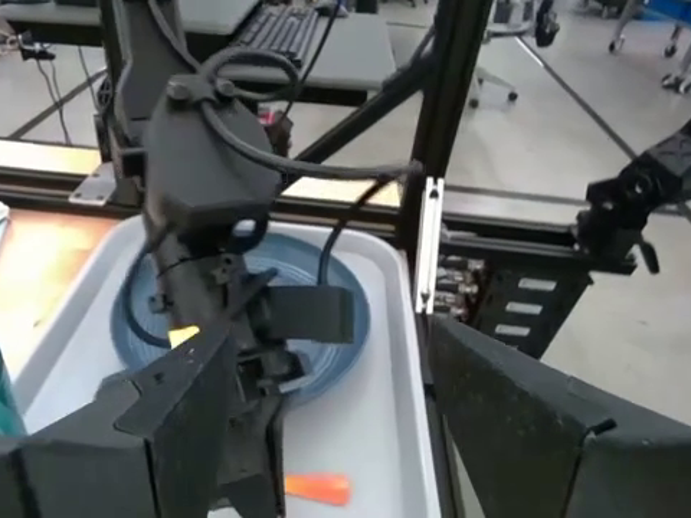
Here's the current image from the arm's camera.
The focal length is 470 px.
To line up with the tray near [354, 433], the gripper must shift right.
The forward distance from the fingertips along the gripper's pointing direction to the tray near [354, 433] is 217 mm.
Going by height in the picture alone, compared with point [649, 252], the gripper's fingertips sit lower.
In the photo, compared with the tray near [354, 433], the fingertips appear higher.
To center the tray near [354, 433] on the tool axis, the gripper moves 42 mm right and 207 mm down.
